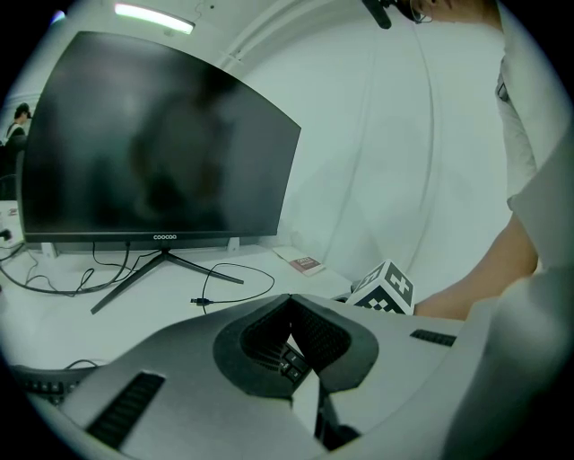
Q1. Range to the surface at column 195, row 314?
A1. 193 mm

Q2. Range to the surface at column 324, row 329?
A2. 68 mm

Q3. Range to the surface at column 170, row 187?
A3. 190 mm

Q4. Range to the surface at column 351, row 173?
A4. 515 mm

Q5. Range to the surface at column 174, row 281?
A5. 237 mm

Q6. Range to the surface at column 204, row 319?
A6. 61 mm

